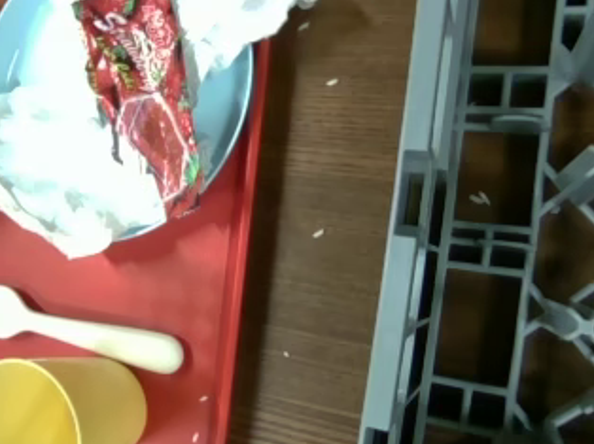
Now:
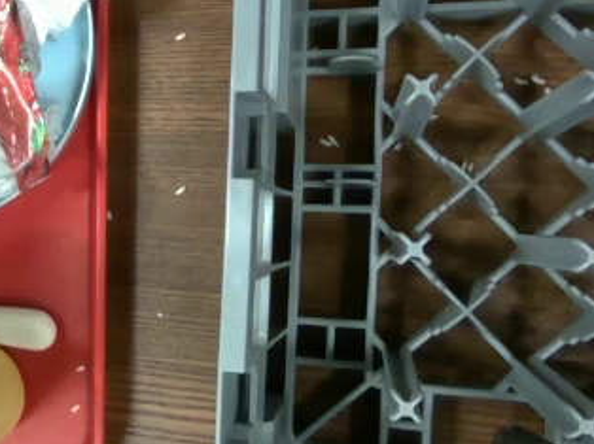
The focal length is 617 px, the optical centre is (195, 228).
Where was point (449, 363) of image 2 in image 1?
out of view
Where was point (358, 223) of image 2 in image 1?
[506, 286]
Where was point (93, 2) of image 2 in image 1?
[255, 45]
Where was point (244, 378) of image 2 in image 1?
[384, 435]
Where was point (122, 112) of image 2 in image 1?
[271, 152]
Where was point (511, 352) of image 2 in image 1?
out of view
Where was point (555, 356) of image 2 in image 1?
out of view
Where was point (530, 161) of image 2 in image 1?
out of view
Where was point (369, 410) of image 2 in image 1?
out of view
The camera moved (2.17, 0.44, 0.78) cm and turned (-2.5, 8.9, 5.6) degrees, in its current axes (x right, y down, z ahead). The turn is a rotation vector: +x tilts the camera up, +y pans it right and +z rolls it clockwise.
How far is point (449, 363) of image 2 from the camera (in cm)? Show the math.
Match in image 1: out of view, so can't triangulate
Estimated depth ≈ 28.2 cm
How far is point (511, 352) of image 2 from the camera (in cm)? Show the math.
Match in image 1: out of view, so can't triangulate
Estimated depth ≈ 27.6 cm
